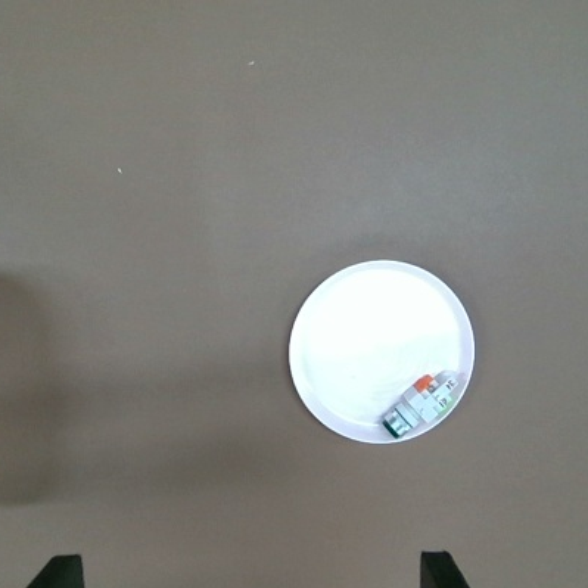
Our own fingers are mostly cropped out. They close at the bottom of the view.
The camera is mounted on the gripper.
[INFO] the white plate seen at (380,324) sideways correction: 4.2 inches to the right.
[INFO] Image up/down needed from the tool axis for the white plate seen at (380,324): Up.
